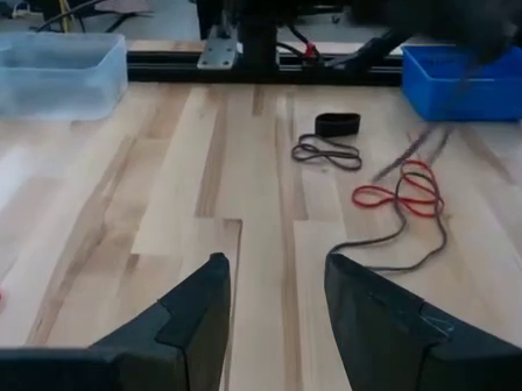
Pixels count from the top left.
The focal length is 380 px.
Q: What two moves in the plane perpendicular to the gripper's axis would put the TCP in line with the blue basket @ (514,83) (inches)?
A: right 11.4 in, up 1.6 in
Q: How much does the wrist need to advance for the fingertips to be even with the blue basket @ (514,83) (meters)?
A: 0.341 m
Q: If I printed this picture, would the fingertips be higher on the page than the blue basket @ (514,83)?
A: no
